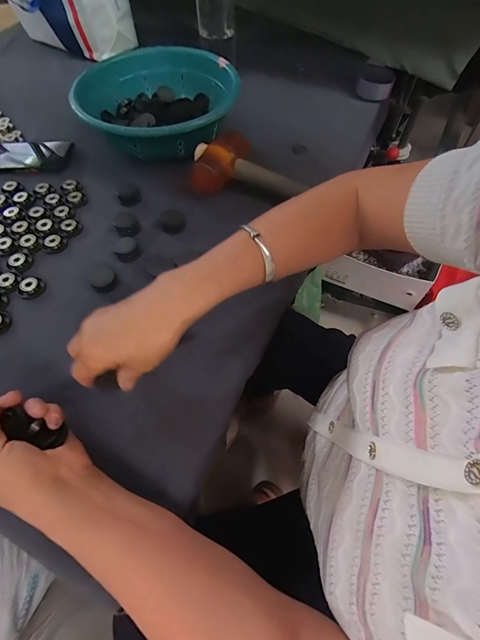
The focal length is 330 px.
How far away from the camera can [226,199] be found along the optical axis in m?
0.504

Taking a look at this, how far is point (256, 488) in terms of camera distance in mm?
661

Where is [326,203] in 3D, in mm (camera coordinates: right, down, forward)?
(80, -108, 307)

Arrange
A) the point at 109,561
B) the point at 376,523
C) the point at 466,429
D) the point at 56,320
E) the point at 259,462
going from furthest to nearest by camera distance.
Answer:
1. the point at 259,462
2. the point at 56,320
3. the point at 109,561
4. the point at 376,523
5. the point at 466,429

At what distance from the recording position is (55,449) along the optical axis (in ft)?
0.945

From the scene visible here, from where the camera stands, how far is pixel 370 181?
0.967 feet

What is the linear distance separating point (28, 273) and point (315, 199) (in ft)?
1.257

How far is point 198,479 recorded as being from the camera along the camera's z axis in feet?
1.054

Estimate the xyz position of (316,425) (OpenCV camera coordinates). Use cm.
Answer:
(8.7, 12.0, 37.8)

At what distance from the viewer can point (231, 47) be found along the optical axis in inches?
26.35

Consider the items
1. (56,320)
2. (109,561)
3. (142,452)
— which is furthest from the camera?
(56,320)

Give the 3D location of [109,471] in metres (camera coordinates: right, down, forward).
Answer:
(-0.124, 0.144, 0.314)

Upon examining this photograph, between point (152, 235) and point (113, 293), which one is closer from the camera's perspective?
point (113, 293)

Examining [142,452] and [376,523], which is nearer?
[376,523]

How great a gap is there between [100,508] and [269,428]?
0.591 meters

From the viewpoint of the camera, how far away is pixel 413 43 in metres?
0.659

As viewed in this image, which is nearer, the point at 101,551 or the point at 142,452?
the point at 101,551

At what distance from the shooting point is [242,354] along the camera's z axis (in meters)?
0.377

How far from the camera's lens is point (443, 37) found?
62.5 cm

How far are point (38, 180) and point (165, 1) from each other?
0.597m

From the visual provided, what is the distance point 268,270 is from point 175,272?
84mm

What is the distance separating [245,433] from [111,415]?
51.8 cm

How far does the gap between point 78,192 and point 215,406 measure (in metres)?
0.399
